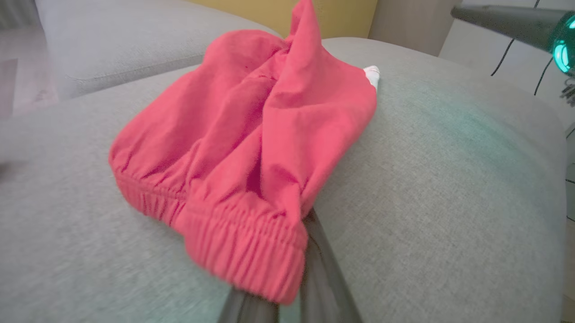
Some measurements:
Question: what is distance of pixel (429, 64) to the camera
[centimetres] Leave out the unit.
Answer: 38.1

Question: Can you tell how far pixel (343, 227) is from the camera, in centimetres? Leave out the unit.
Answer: 13.3

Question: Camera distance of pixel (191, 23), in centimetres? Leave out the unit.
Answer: 55.5

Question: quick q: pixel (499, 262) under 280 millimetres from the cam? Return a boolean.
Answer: true

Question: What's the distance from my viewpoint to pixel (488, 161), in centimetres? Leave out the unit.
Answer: 19.5

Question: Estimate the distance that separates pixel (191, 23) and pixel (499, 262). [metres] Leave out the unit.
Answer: 0.722

